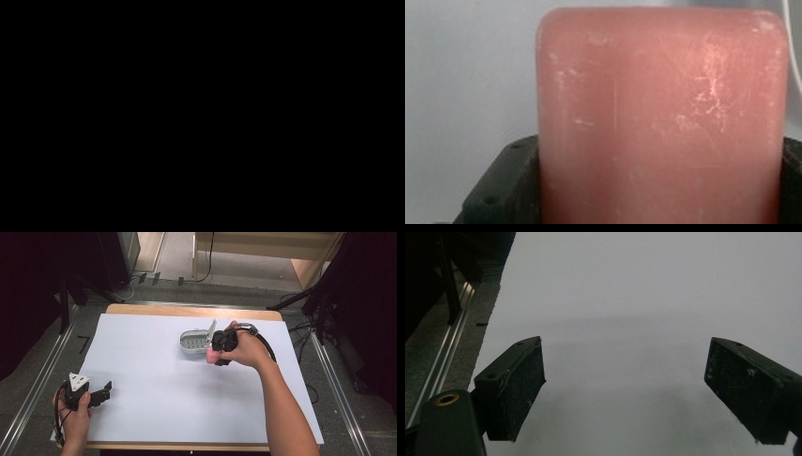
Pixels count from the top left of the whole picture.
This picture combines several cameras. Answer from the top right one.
1. Depth estimate for the pink soap at 661,177, please.
Approx. 0.081 metres
2. Kindly provide the distance between the surface at 409,39 and the pink soap at 661,177.
Approx. 0.129 metres
3. In this picture, how far from the camera is the surface at 672,96?
Approx. 0.079 metres
4. Tell me how far into the scene the surface at 633,94 sits, measured from the camera.
Approx. 0.079 metres
5. Depth comparison between the surface at 494,48 and the surface at 661,111: which is farther?
The surface at 494,48
6. Would the surface at 720,69 be farther from the viewpoint than the surface at 409,168?
No
7. Estimate depth: the surface at 409,39.
Approx. 0.165 metres
